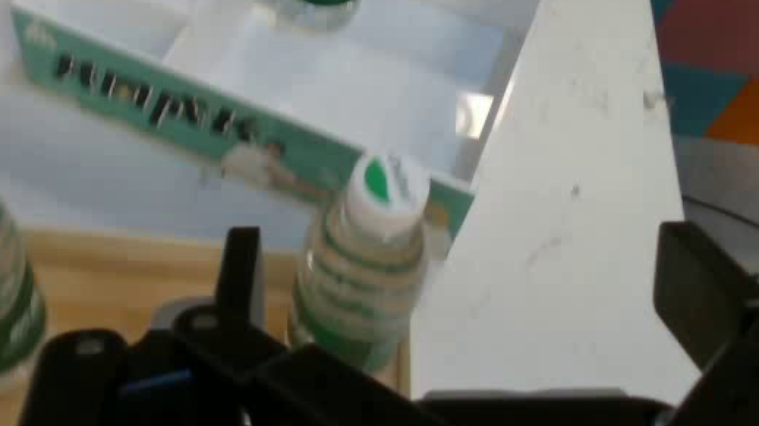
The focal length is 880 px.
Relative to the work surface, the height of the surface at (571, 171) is 0.0 centimeters.
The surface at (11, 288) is 11.0 centimeters above the work surface.
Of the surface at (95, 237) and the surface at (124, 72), the surface at (95, 237) is lower.
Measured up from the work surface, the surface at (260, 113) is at 7.5 centimeters.
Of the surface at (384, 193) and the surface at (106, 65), the surface at (106, 65) is lower.
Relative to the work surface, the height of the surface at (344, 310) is 12.5 centimeters.
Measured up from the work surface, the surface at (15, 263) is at 12.2 centimeters.
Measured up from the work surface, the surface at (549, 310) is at 0.0 centimeters.
